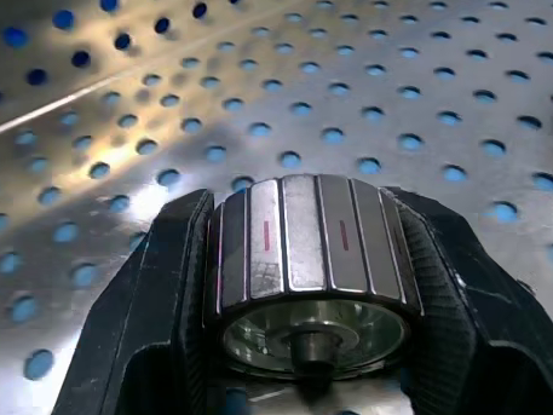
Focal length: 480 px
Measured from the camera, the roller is 0.070 meters away.
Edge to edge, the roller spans 0.033 meters.
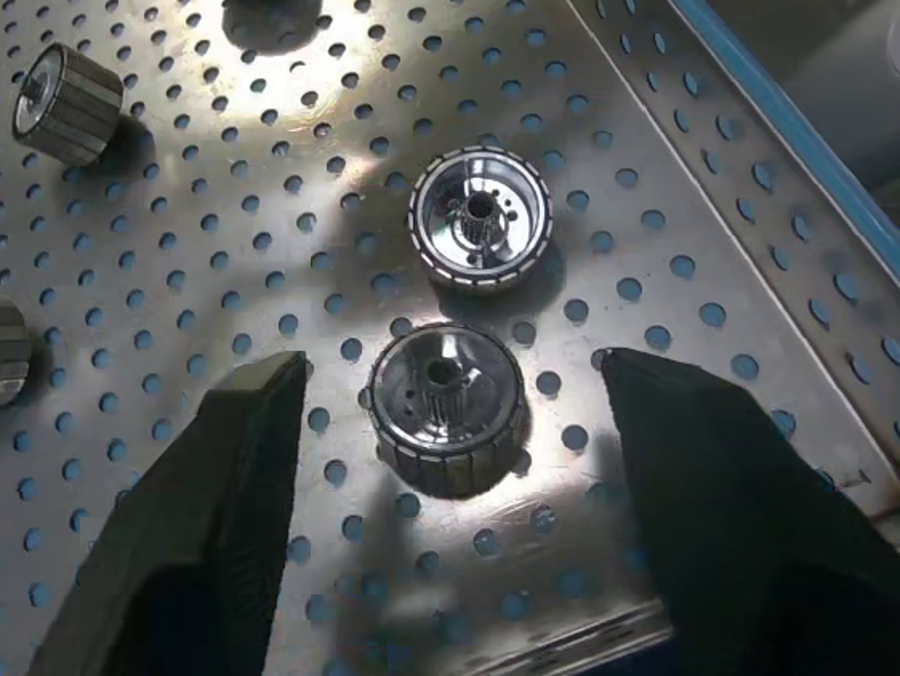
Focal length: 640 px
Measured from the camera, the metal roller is 0.149 meters away.
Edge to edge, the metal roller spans 0.036 meters.
